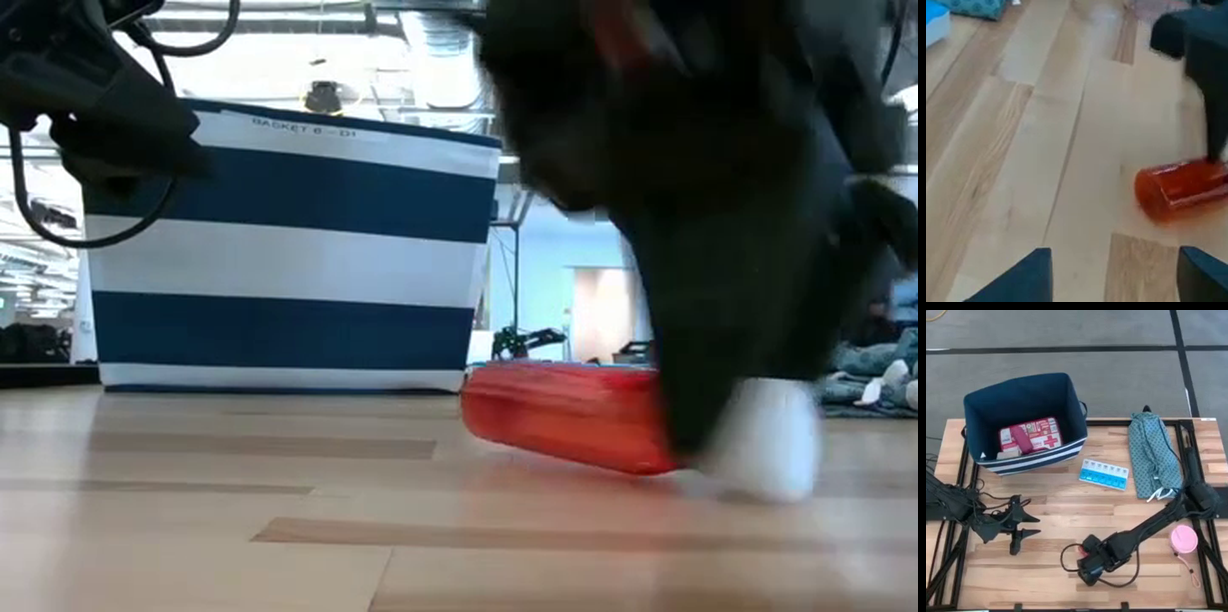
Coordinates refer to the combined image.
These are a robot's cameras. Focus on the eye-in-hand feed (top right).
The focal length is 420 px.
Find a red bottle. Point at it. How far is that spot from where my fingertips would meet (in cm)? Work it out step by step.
Where the fingertips would meet: at (1119, 267), depth ≈ 11.0 cm
Red bottle: at (1194, 186), depth ≈ 29.8 cm
Ahead = object depth - fingertip depth = 29.8 - 11.0 = 18.8 cm
Right of the fingertips ≈ 7.0 cm
Down from the fingertips ≈ -2.5 cm
Distance = √(ahead² + right² + down²) = √(18.8² + 7.0² + (-2.5)²) = 20.2 cm
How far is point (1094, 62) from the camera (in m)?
0.434
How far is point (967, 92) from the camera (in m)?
0.363
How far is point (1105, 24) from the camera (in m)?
0.496
